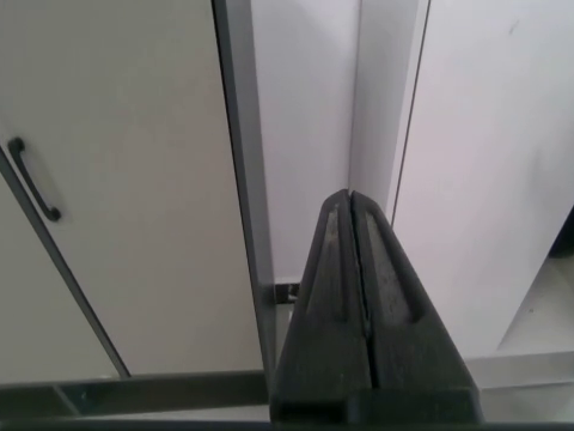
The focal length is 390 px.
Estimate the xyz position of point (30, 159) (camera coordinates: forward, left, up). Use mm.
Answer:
(447, 278, 60)

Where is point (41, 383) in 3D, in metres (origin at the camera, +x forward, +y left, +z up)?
(0.698, 0.421, -0.290)

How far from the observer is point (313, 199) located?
0.80 meters

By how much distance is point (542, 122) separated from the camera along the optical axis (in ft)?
1.36

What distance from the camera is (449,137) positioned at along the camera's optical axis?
426 mm

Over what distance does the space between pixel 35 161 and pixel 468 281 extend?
58.6 centimetres

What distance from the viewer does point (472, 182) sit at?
46.1 centimetres

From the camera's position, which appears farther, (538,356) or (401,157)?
(538,356)

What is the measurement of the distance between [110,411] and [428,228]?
689mm

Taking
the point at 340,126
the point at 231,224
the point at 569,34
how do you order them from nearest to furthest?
the point at 569,34 → the point at 231,224 → the point at 340,126

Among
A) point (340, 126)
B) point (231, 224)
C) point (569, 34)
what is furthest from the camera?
point (340, 126)

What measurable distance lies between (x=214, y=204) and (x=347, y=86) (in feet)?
1.12

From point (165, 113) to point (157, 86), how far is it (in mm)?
28

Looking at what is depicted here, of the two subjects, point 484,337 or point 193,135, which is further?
point 484,337

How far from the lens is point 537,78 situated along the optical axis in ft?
1.27

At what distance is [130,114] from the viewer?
16.40 inches

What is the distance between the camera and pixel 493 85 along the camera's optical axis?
39.2cm

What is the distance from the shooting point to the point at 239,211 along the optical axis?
48.8cm

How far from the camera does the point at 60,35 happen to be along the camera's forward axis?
1.224 feet

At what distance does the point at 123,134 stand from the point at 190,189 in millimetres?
91

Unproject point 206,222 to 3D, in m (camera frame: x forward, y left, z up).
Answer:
(0.497, 0.099, -0.009)

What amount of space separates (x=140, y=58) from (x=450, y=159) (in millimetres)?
346

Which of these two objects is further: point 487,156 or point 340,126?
point 340,126
